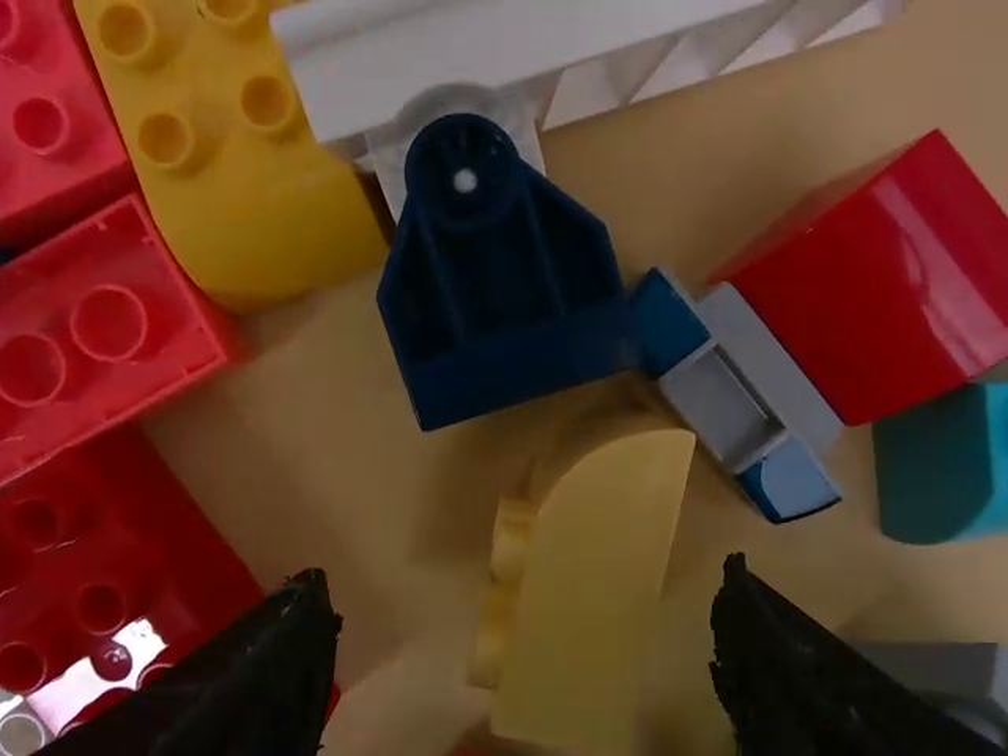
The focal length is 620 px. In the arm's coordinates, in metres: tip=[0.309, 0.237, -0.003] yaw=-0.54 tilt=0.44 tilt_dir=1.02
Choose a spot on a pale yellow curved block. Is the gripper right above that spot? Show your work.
Pale yellow curved block: pixel (592, 591)
Going straight down, the gripper lands at: (520, 606)
Error right in the image ≈ 0.010 m
Error up in the image ≈ 0.006 m
Image right, in the arm's axes = (cos(yaw), sin(yaw)) = (cos(-0.54), sin(-0.54)) = (0.858, -0.514)
Image up, in the arm's axes = (-sin(yaw), cos(yaw)) = (0.514, 0.858)
Move = error right · image right + error up · image up = 0.010 · (0.858, -0.514) + 0.006 · (0.514, 0.858) = (0.012, 0.000) m
New position = tip + move = (0.309, 0.237) + (0.012, 0.000) = (0.321, 0.237) m
Distance to move = √(0.012² + 0.000²) = 0.012 m
Lined up (within 0.02 m)? 0.012 < 0.02, so yes
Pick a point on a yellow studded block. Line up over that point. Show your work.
Yellow studded block: pixel (235, 175)
Going straight down, the gripper lands at: (520, 606)
Error right in the image ≈ -0.043 m
Error up in the image ≈ 0.066 m
Image right, in the arm's axes = (cos(yaw), sin(yaw)) = (cos(-0.54), sin(-0.54)) = (0.858, -0.514)
Image up, in the arm's axes = (-sin(yaw), cos(yaw)) = (0.514, 0.858)
Move = error right · image right + error up · image up = -0.043 · (0.858, -0.514) + 0.066 · (0.514, 0.858) = (-0.003, 0.079) m
New position = tip + move = (0.309, 0.237) + (-0.003, 0.079) = (0.306, 0.316) m
Distance to move = √((-0.003)² + 0.079²) = 0.079 m
Already lined up (within 0.02 m)? 0.079 ≥ 0.02, so no
